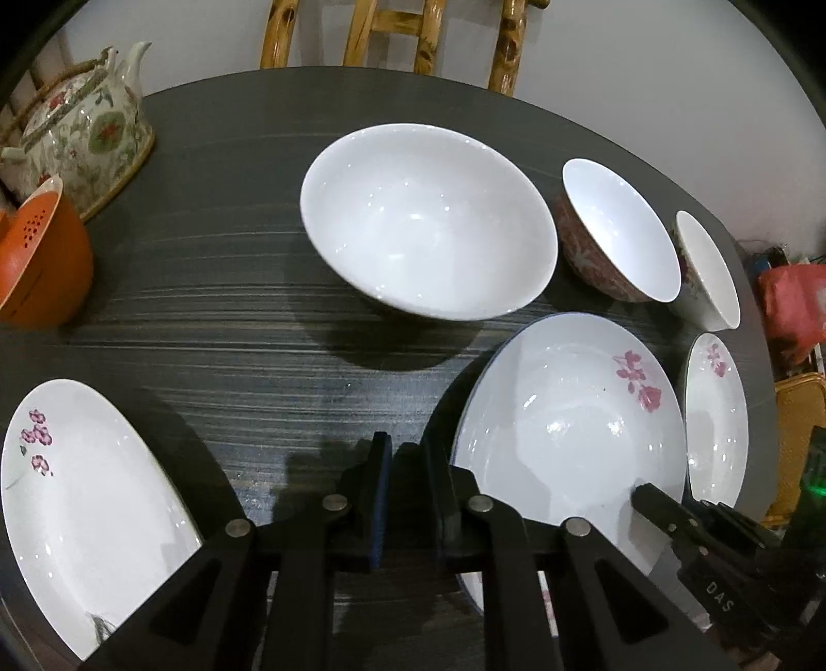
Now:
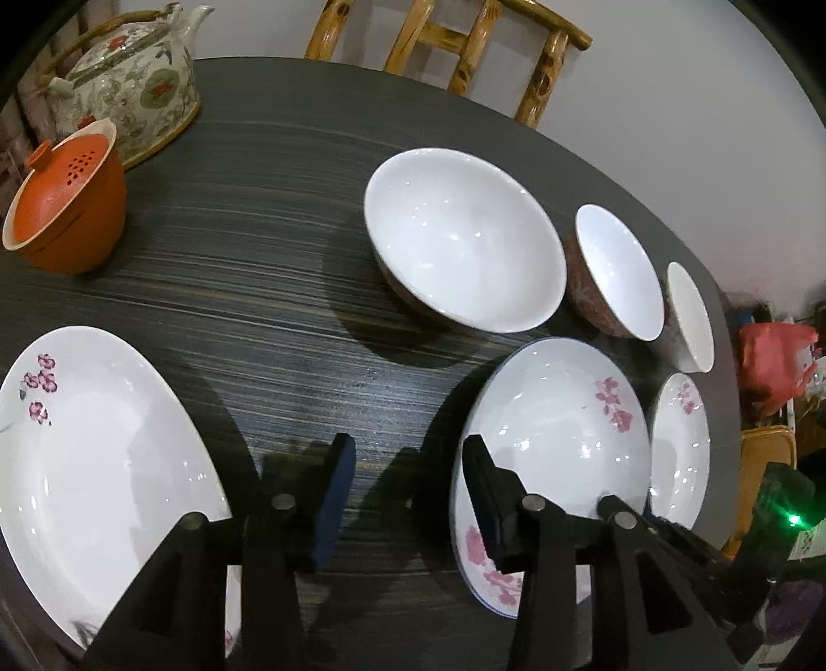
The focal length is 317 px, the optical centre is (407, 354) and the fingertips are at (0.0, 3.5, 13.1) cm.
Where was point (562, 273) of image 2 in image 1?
[553, 238]
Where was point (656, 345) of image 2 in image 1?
[677, 306]
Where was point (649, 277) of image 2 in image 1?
[657, 230]
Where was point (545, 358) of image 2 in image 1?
[550, 339]
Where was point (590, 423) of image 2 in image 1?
[614, 406]
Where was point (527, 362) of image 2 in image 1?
[528, 347]
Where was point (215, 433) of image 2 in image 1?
[196, 469]
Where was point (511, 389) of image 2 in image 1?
[512, 382]
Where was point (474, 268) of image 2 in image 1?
[448, 251]
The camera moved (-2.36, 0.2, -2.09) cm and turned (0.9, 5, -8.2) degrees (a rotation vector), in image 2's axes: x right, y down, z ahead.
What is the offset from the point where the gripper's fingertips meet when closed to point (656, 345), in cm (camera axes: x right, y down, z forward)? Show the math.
Same point in image 1: (677, 306)
Lens distortion: too large to triangulate
Depth by eye ≈ 23.6 cm
Right of the camera ≈ 24.0 cm
Down from the camera ≈ -0.9 cm
Offset = (right, down, depth) - fingertips = (24.0, -0.9, 23.6) - (0.0, 3.5, 13.1) = (24.0, -4.4, 10.5) cm
If I closed now, would that point be between the fingertips? no
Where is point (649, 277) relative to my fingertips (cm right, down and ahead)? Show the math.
Same point in image 1: (657, 230)
Lens distortion: too large to triangulate
Depth by eye ≈ 21.6 cm
Right of the camera ≈ 21.5 cm
Down from the camera ≈ -6.9 cm
Offset = (right, down, depth) - fingertips = (21.5, -6.9, 21.6) - (0.0, 3.5, 13.1) = (21.5, -10.4, 8.5) cm
If I closed now, would that point be between the fingertips? no
